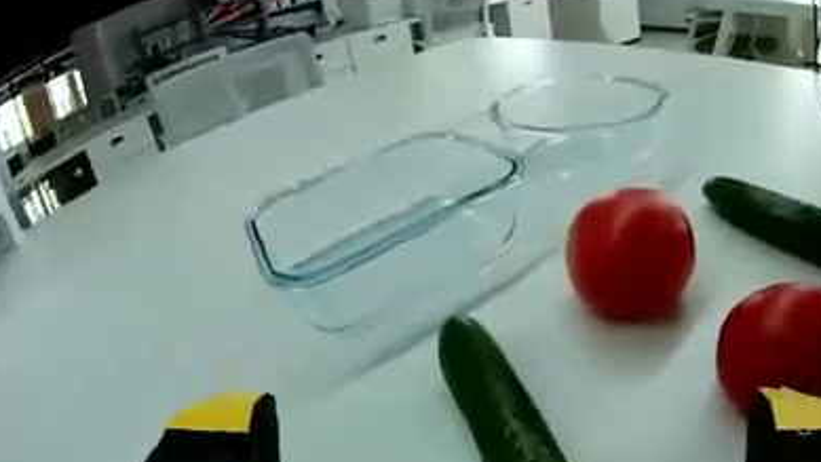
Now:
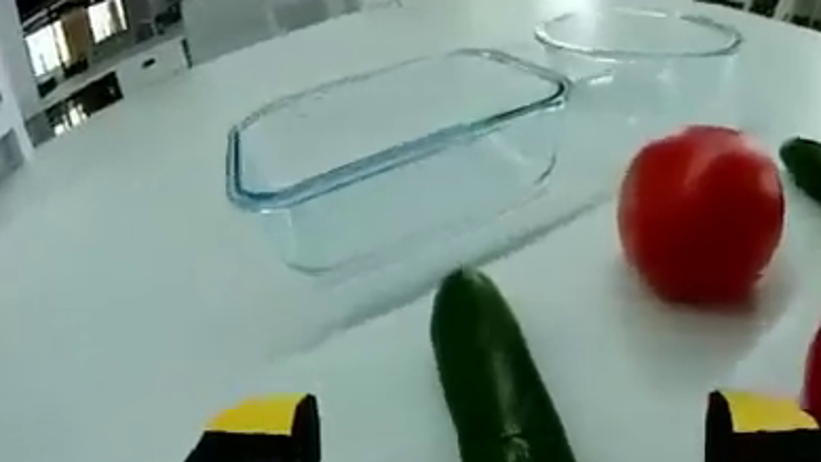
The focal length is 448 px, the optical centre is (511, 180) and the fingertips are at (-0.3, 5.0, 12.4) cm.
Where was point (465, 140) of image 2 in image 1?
[445, 217]
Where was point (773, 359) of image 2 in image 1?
[697, 355]
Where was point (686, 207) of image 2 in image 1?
[615, 251]
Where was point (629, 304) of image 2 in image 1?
[583, 328]
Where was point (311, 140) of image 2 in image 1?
[312, 222]
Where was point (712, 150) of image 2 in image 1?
[631, 206]
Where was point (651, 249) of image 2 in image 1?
[593, 285]
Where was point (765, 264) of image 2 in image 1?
[683, 285]
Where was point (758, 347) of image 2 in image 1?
[684, 347]
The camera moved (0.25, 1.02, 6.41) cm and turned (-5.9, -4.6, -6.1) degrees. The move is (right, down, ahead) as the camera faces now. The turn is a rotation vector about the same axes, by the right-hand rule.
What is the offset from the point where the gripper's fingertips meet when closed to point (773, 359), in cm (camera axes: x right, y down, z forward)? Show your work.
In image 1: (697, 355)
Lens distortion: too large to triangulate
Estimated depth ≈ 14.6 cm
Right of the camera ≈ 10.5 cm
Down from the camera ≈ 7.2 cm
Offset = (right, down, depth) - fingertips = (10.5, 7.2, 14.6) - (-0.3, 5.0, 12.4) = (10.8, 2.2, 2.2) cm
Between the fingers? no
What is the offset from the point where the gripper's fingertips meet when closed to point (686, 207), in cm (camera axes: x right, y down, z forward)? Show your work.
In image 1: (615, 251)
Lens distortion: too large to triangulate
Estimated depth ≈ 15.5 cm
Right of the camera ≈ 6.4 cm
Down from the camera ≈ 1.0 cm
Offset = (right, down, depth) - fingertips = (6.4, 1.0, 15.5) - (-0.3, 5.0, 12.4) = (6.7, -4.0, 3.1) cm
Between the fingers? no
